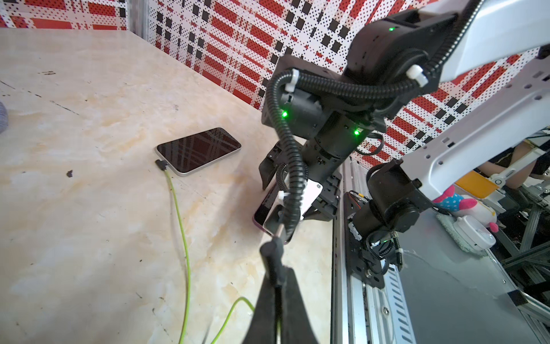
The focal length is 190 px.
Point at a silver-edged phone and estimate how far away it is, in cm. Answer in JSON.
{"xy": [198, 151], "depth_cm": 35.0}
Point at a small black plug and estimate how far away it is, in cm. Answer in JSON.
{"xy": [272, 247], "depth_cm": 7.5}
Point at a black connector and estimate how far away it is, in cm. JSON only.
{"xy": [161, 164], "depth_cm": 29.9}
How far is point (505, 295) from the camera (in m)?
0.49
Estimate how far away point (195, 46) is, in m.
0.61
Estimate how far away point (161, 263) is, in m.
0.22
